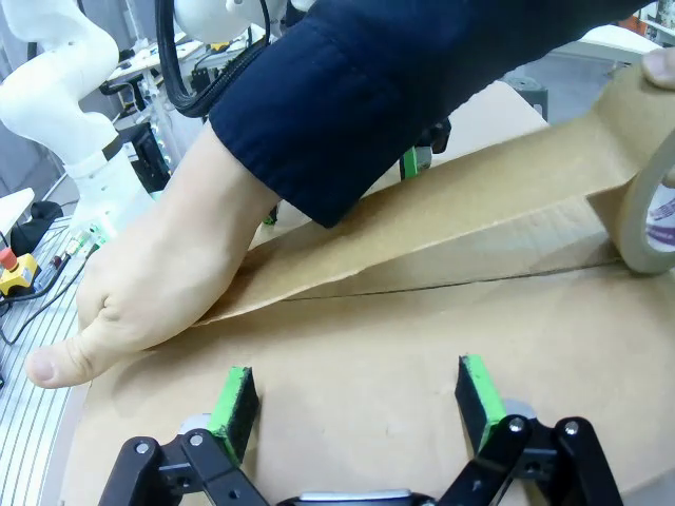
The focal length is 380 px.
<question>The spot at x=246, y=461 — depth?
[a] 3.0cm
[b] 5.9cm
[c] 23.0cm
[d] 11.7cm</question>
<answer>[c]</answer>
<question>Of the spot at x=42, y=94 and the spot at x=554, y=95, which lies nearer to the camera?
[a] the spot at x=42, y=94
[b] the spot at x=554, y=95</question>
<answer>[a]</answer>
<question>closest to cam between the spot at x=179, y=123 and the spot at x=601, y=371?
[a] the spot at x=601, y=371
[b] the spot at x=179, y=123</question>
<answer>[a]</answer>
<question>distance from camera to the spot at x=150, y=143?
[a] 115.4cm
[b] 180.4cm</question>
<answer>[b]</answer>
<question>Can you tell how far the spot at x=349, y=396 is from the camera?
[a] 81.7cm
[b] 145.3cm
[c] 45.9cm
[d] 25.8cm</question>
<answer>[d]</answer>
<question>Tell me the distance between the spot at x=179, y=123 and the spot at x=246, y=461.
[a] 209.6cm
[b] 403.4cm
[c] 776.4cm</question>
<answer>[a]</answer>
